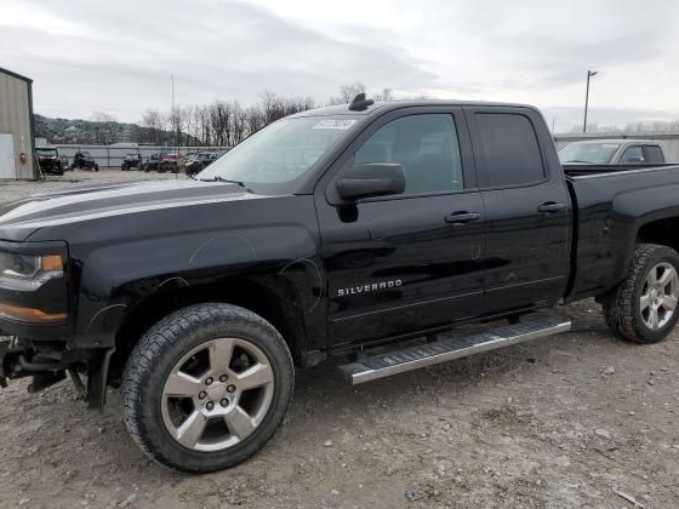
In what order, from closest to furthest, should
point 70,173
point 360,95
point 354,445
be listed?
point 354,445, point 360,95, point 70,173

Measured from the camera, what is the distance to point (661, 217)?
16.0ft

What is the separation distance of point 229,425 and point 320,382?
4.01 ft

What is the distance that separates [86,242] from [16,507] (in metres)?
1.28

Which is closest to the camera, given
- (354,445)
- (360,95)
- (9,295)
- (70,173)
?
(9,295)

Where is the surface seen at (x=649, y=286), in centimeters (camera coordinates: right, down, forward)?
(253, 26, 495)

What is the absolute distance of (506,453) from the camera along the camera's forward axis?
3295 millimetres

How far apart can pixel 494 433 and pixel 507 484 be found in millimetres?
540

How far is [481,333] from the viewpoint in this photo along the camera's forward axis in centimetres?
410

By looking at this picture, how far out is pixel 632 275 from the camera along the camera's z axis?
4797mm

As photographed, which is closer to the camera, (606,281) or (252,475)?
(252,475)

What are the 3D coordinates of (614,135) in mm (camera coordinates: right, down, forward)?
(9415, -4096, 20821)

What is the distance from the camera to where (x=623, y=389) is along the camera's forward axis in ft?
13.6

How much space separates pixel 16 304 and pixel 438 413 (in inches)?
95.3

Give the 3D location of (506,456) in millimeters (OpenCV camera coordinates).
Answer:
(897, 1086, 3270)

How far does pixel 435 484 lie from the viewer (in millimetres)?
3014

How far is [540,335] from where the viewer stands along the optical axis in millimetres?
4184

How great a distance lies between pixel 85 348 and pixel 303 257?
3.70 feet

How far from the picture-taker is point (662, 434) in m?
3.50

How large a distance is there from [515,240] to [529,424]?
3.87ft

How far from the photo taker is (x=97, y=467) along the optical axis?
10.6 ft

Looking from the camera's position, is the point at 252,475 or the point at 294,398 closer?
the point at 252,475
